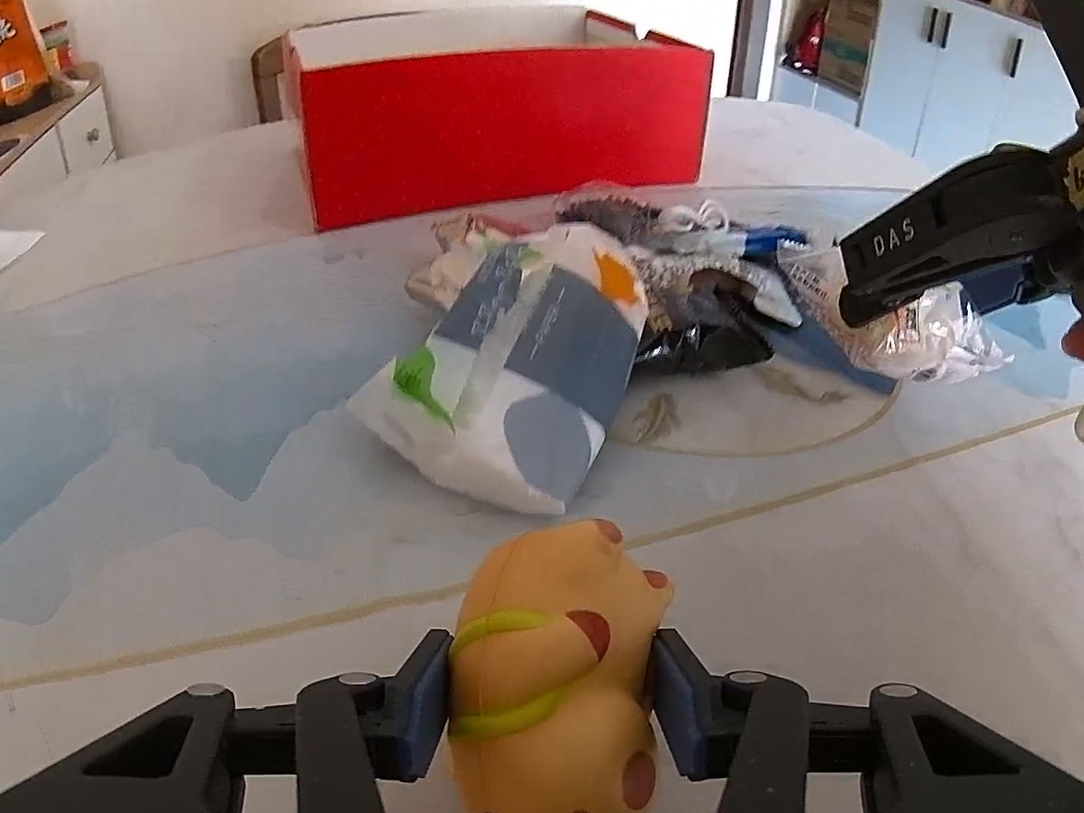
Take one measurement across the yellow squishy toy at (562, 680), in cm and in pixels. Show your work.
Actual span ≈ 3.8 cm
Opposite edges: (451, 671), (645, 687)
Span in the image = sqrt((645 - 451)^2 + (687 - 671)^2) = 195 px
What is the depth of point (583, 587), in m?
0.131
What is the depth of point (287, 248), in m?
0.387
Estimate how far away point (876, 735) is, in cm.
8.4
